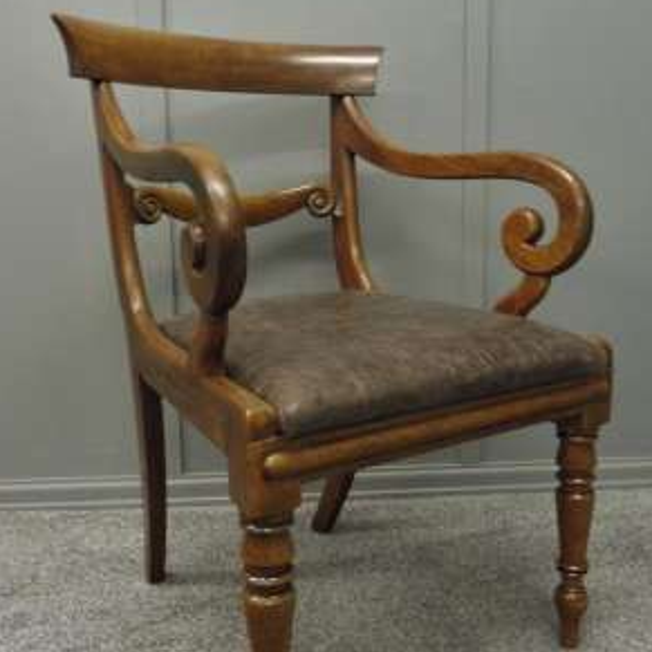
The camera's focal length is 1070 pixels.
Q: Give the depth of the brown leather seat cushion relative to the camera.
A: 4.4 feet
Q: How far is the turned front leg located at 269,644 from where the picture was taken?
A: 4.1 feet
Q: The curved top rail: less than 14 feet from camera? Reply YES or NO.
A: YES
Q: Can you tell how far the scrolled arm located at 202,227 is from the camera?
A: 3.9 feet
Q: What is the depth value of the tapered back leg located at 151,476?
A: 5.6 feet
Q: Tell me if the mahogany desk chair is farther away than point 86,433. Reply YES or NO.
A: NO
